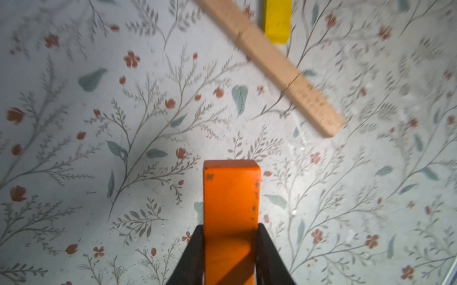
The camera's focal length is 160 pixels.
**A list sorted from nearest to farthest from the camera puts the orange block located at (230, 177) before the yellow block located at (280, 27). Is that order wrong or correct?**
Correct.

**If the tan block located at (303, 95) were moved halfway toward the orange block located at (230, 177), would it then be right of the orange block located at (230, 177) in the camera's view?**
Yes.

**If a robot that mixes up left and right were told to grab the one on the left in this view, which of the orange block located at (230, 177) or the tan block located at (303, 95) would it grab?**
The tan block.

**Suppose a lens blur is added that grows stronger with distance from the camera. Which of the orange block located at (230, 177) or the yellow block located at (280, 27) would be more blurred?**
The yellow block.

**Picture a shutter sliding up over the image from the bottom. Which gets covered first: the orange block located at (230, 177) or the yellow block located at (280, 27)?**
The orange block.

